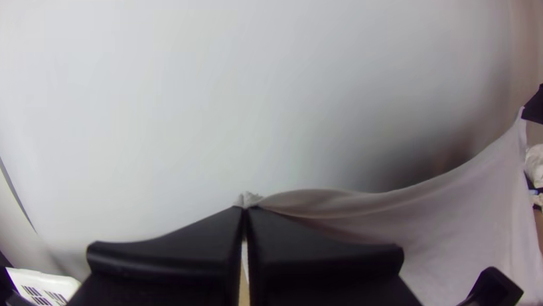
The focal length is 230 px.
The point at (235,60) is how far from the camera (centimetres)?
31.4 centimetres
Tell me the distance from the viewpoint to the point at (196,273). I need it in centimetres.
3.7 centimetres
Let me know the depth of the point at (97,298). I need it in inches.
1.1 inches
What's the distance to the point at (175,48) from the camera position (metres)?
0.288 metres
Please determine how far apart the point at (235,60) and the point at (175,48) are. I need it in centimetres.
9.1 centimetres
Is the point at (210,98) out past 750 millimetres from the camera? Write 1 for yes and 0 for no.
0
